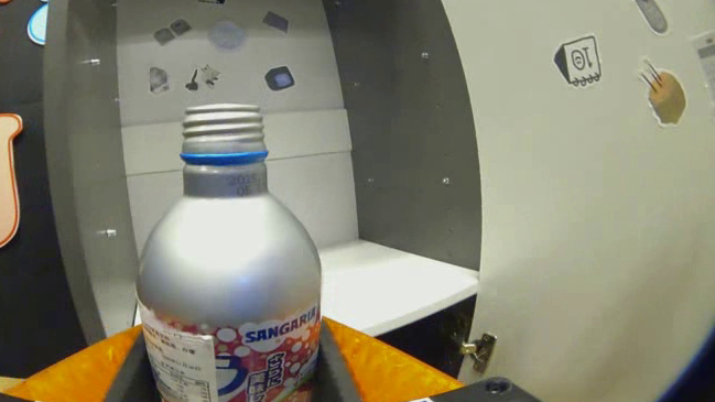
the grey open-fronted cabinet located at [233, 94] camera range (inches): 19.5
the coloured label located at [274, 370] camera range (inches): 4.0
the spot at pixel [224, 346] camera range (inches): 3.6
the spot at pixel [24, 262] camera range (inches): 18.2
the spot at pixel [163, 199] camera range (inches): 17.6
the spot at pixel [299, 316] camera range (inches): 4.1
